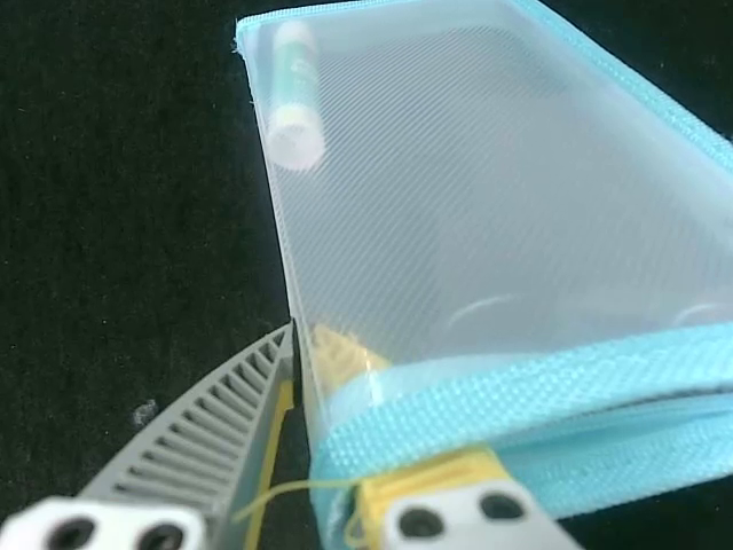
distance point (126, 312) and the pouch seen at (482, 219)
A) 2.6 centimeters B) 10.0 centimeters C) 19.7 centimeters D) 5.1 centimeters
-> C
Which is the more faraway one, the pouch seen at (482, 219) or the white tube seen at (293, 95)?
A) the pouch B) the white tube
-> B
Need depth of point (126, 312) from the camera.
A) 28.4 centimeters B) 42.9 centimeters C) 98.3 centimeters D) 64.9 centimeters
-> A
What's the distance from my viewpoint to point (173, 214)?
A) 28.9 centimeters B) 14.3 centimeters
-> A
What's the depth of point (275, 299) in this frame?
A) 15.4 centimeters B) 4.5 centimeters C) 8.3 centimeters D) 28.7 centimeters
-> D
At what distance from the camera does point (657, 374) appear?
A) 5.8 centimeters B) 9.7 centimeters C) 3.5 centimeters D) 2.1 centimeters
-> B
What's the camera depth reading for point (257, 331)?
A) 66.9 centimeters B) 43.4 centimeters C) 28.2 centimeters
-> C
